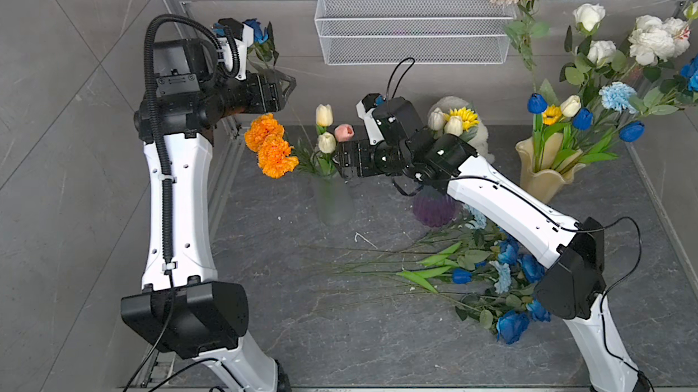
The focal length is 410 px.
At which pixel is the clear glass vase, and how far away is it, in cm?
(336, 201), 104.4 cm
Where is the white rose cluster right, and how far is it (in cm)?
(653, 39), 73.0 cm
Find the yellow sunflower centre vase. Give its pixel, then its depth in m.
(469, 118), 0.857 m
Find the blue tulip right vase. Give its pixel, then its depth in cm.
(633, 132), 75.5 cm
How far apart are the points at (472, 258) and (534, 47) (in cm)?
47.7
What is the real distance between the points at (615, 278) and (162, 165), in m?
0.921
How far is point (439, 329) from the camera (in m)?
0.852
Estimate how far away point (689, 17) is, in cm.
75.2
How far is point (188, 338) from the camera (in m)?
0.473
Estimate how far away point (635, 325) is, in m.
0.862
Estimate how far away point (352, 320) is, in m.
0.865
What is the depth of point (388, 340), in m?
0.841
